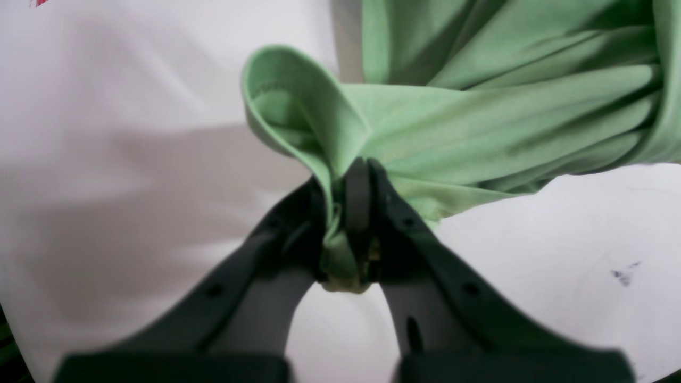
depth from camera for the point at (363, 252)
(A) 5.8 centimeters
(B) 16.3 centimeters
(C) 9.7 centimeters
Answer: (C) 9.7 centimeters
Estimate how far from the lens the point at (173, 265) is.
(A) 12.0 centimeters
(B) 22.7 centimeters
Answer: (B) 22.7 centimeters
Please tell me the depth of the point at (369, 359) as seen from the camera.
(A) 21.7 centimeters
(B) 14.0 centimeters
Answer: (A) 21.7 centimeters
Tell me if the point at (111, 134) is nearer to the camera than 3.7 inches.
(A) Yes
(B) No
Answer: (B) No
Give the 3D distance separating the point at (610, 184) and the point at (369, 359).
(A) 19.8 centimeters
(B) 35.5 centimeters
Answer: (A) 19.8 centimeters
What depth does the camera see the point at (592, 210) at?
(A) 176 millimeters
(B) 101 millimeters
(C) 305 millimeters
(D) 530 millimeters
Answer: (A) 176 millimeters
